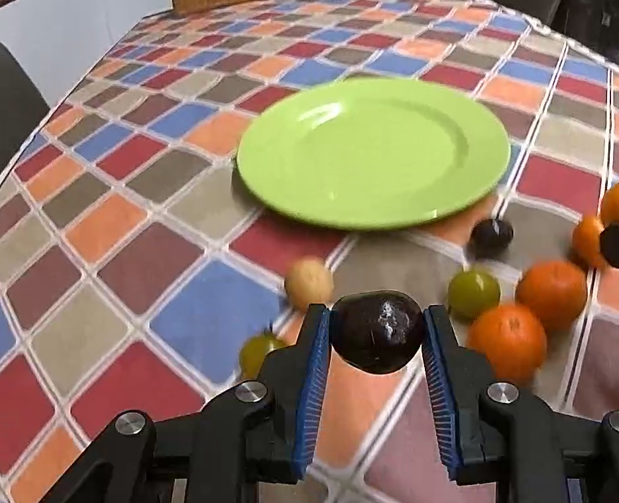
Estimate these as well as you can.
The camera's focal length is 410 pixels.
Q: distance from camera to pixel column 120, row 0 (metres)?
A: 1.619 m
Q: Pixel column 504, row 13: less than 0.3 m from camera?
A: No
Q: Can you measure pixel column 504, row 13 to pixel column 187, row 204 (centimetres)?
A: 70.5 cm
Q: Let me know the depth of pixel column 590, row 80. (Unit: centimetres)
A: 40.2 cm
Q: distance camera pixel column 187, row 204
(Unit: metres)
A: 0.317 m
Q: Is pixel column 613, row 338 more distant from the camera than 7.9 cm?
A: Yes
